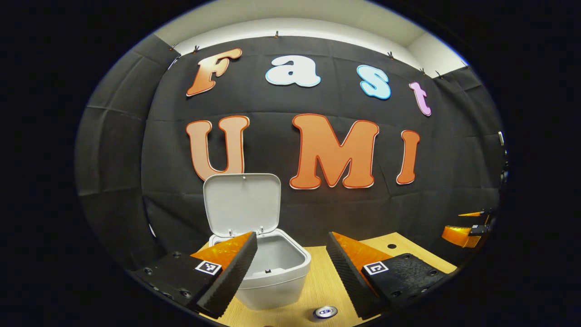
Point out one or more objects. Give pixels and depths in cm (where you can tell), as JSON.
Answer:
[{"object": "pop can", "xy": [325, 312]}, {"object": "small white plastic garbage bin", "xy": [277, 277], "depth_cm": 20.9}]

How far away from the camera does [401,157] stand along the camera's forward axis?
571mm

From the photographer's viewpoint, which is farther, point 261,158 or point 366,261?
point 261,158

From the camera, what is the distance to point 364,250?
0.290 ft

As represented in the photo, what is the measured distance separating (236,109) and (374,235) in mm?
996

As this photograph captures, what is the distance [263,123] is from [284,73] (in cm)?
28.0

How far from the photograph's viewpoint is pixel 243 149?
0.529m

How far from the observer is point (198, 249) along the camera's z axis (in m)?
0.619

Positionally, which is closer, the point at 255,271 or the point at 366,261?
the point at 366,261

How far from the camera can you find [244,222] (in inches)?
14.75

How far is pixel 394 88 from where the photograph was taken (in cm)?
51.7

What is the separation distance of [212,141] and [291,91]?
1.299 feet

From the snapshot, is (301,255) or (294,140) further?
(294,140)

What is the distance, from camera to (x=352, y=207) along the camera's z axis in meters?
0.599

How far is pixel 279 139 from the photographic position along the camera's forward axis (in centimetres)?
53.3

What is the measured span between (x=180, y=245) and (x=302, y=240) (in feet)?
2.410

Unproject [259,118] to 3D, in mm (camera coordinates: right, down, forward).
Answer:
(-122, -218, 520)

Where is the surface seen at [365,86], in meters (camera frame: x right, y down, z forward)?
(0.345, -0.439, 0.512)
